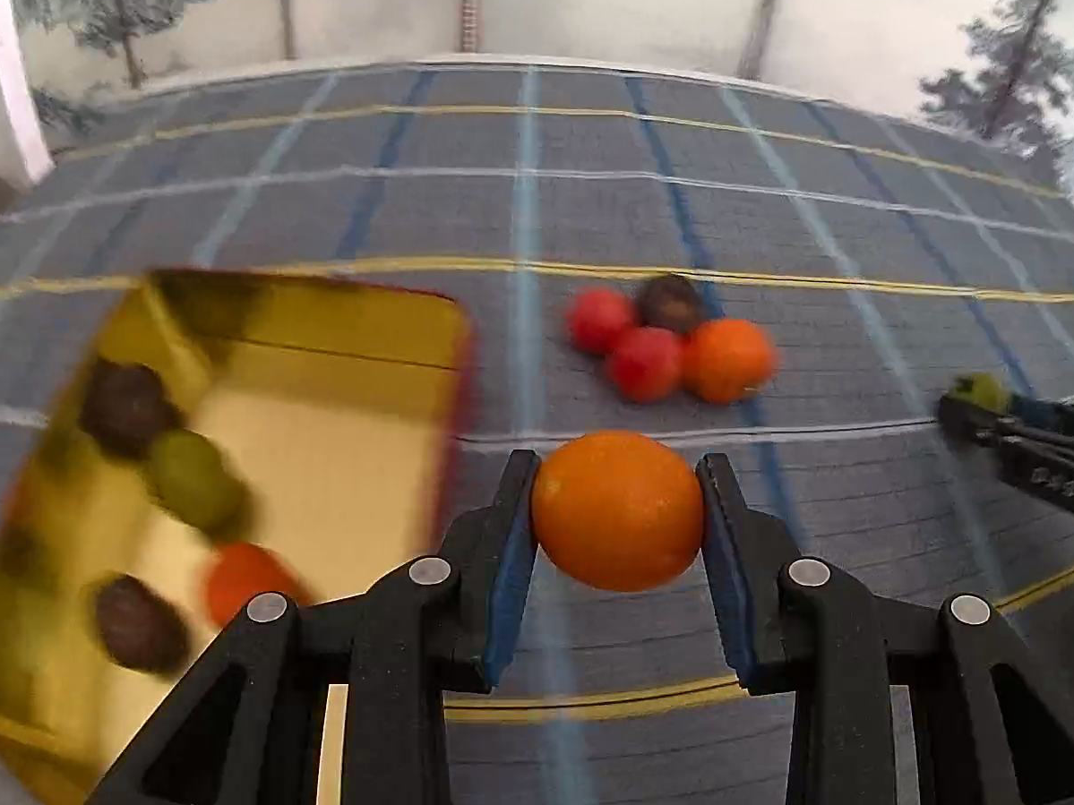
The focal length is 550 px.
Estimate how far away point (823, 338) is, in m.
0.29
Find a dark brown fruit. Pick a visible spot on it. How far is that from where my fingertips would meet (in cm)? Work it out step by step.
Where the fingertips would meet: at (615, 467), depth ≈ 13.1 cm
Dark brown fruit: at (670, 301), depth ≈ 25.9 cm
Ahead = object depth - fingertip depth = 25.9 - 13.1 = 12.8 cm
Right of the fingertips ≈ 2.6 cm
Down from the fingertips ≈ -4.5 cm
Straight-line distance = √(ahead² + right² + down²) = √(12.8² + 2.6² + (-4.5)²) = 13.8 cm
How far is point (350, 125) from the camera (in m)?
0.40
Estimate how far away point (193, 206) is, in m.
0.30
